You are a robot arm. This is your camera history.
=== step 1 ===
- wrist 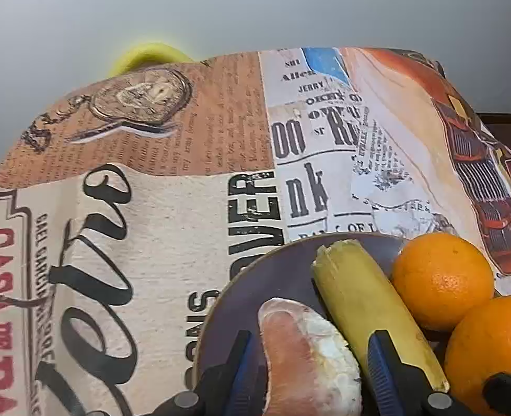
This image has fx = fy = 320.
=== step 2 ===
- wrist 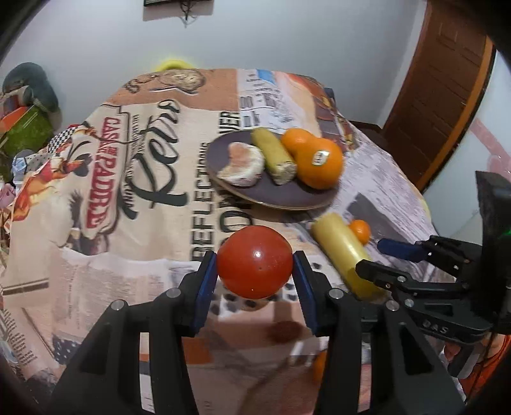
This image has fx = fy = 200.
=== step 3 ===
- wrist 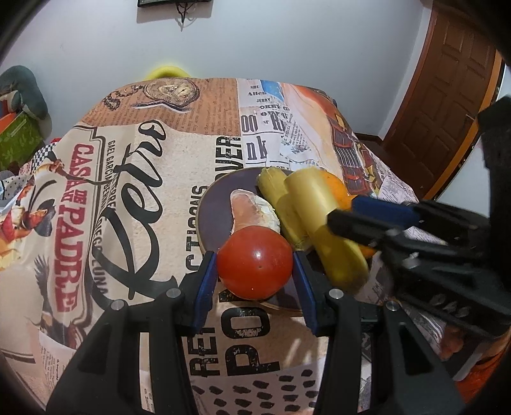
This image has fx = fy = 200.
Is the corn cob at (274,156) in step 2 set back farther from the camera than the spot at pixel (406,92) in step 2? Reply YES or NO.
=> NO
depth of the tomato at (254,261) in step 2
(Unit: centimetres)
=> 10.3
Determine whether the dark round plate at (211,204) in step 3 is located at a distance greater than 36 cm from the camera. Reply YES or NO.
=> NO
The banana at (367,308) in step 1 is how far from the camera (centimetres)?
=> 14.5
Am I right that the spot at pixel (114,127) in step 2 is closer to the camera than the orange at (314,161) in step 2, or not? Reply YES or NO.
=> NO
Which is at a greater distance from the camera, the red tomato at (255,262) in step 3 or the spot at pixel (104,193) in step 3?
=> spot at pixel (104,193) in step 3
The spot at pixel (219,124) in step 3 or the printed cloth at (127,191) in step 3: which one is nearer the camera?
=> printed cloth at (127,191) in step 3
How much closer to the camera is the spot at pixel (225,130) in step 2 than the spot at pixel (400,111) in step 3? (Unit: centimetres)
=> 110.2
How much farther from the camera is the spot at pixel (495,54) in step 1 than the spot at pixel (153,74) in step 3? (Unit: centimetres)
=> 42.6
